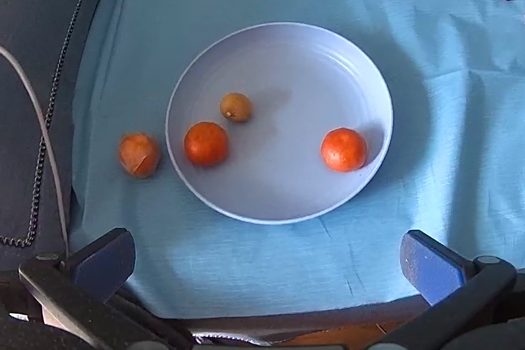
width of the pale blue plate ... 19.7 cm
the small brownish longan near (236, 106) ↔ the pale blue plate near (370, 75) distance ... 12.4 cm
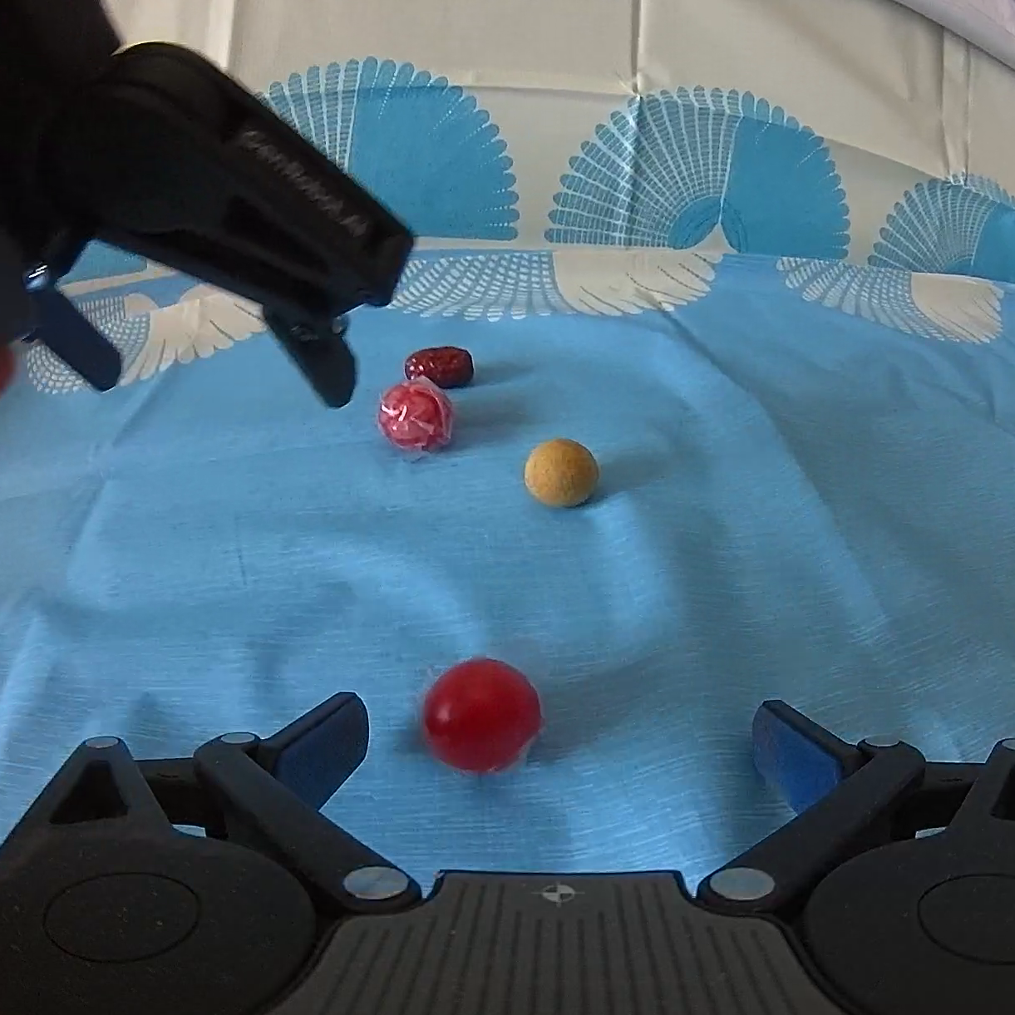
width of the red fruit ... 2.8 cm
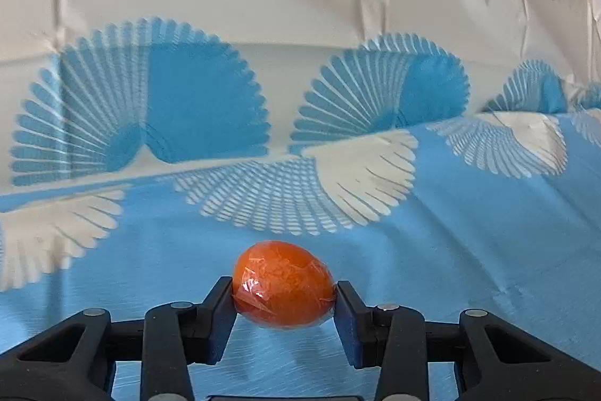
width of the wrapped orange fruit ... 3.6 cm
